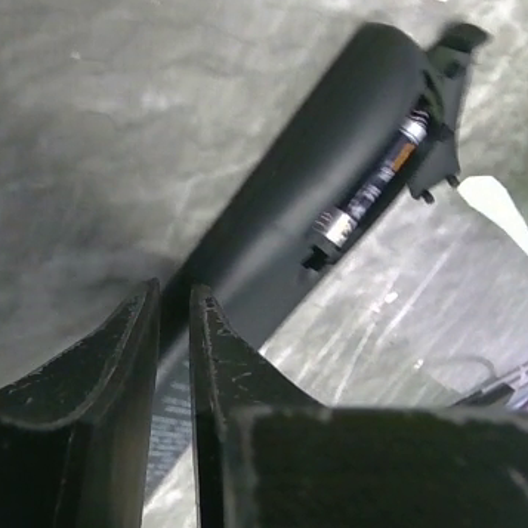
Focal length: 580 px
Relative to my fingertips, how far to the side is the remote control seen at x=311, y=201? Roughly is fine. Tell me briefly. It comes to 4 centimetres to the right.
